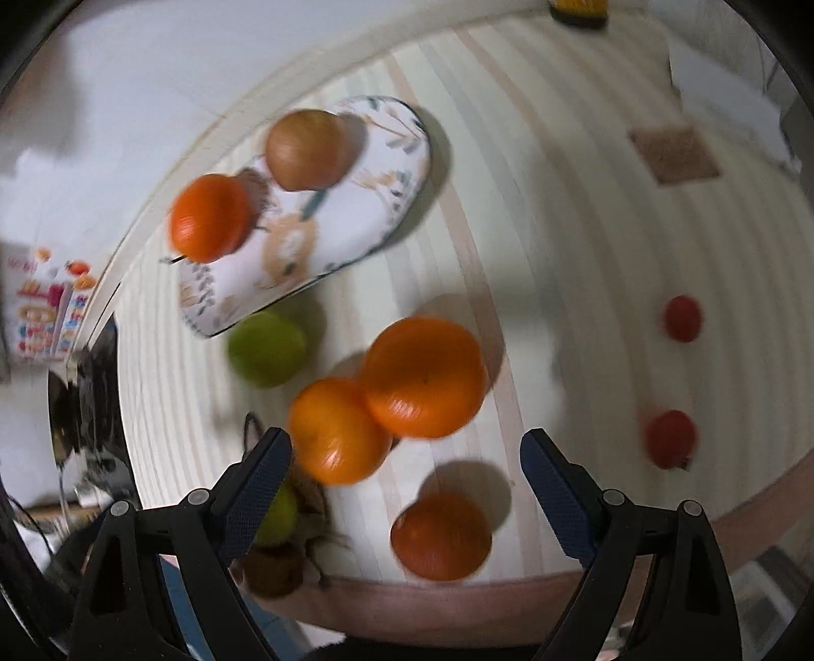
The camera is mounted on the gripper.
> To move the small orange near (422, 380) onto the spot of the green fruit near (267, 347) by the shortest path, which way does it go in the image, right or left?
left
> To narrow the gap between the smaller orange near (210, 214) and the small orange near (422, 380) by nudging only the small orange near (422, 380), which side of the small orange near (422, 380) do you touch, left or right, in the camera's view?
right
